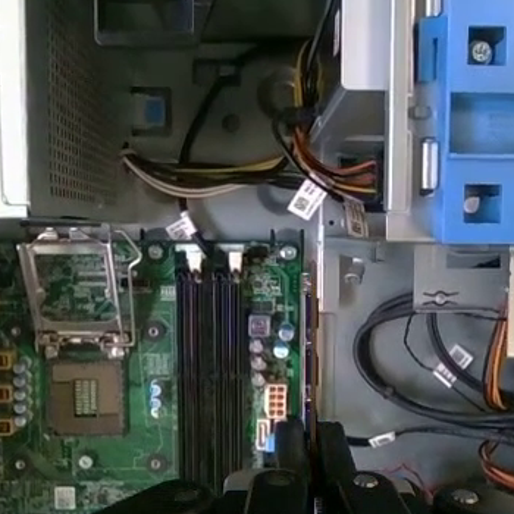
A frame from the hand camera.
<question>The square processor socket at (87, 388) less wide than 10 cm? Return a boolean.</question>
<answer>True</answer>
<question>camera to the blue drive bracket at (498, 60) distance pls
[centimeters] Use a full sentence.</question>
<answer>Measured from the camera, the blue drive bracket at (498, 60) is 16.4 cm away.</answer>
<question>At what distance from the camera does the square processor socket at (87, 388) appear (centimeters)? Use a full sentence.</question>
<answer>The depth of the square processor socket at (87, 388) is 32.0 cm.</answer>
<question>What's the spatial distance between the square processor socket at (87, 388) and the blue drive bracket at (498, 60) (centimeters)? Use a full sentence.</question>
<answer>distance from the square processor socket at (87, 388) to the blue drive bracket at (498, 60) is roughly 25.8 cm</answer>
